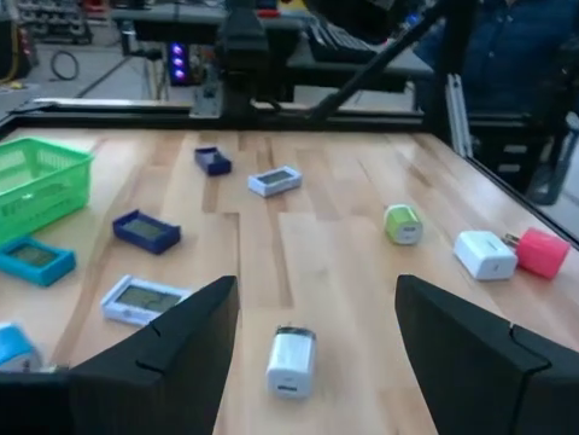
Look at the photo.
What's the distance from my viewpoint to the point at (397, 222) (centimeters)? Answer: Approx. 40 cm
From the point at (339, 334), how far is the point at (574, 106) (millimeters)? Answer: Approx. 728 mm
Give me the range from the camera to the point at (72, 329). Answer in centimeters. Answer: Approx. 29 cm
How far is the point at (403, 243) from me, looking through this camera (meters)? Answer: Approx. 0.41 m
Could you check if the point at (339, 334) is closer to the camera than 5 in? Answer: No
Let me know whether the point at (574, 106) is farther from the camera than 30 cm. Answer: Yes
